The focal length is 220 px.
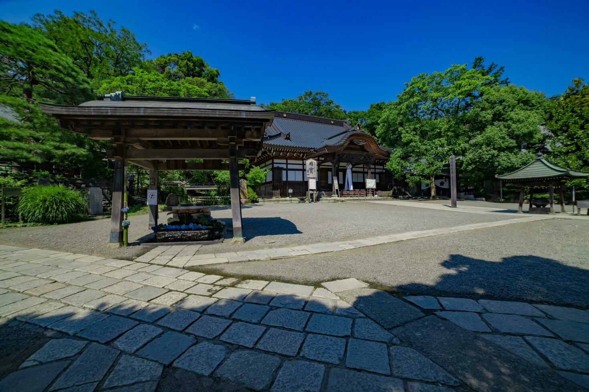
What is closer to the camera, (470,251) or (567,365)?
(567,365)

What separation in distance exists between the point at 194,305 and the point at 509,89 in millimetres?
27304

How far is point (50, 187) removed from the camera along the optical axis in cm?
895

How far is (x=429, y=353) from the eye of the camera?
5.54ft

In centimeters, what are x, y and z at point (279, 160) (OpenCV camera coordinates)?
(-137, -314, 1912)

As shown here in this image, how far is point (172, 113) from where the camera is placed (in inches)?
176

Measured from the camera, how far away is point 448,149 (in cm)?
1855

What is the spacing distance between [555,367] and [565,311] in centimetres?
127

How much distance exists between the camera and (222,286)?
3.01 m

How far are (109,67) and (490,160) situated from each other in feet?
99.9

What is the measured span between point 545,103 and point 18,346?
29409 mm

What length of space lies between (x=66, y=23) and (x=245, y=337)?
25149mm

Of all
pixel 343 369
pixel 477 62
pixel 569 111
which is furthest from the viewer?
pixel 477 62

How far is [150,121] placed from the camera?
16.0ft

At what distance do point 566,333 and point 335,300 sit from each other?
2.03 m

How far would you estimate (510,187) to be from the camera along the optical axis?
62.2 feet

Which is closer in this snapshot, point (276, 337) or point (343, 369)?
point (343, 369)

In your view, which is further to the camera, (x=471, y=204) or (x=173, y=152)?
(x=471, y=204)

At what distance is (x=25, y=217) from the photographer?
8445 millimetres

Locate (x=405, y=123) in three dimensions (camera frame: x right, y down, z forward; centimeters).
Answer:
(1048, -689, 2033)

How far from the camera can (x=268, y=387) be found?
140 cm

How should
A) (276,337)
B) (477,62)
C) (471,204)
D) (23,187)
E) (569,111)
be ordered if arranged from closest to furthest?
(276,337) → (569,111) → (23,187) → (471,204) → (477,62)

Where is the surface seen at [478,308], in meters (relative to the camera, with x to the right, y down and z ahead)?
(2.02, 1.23, 2.37)
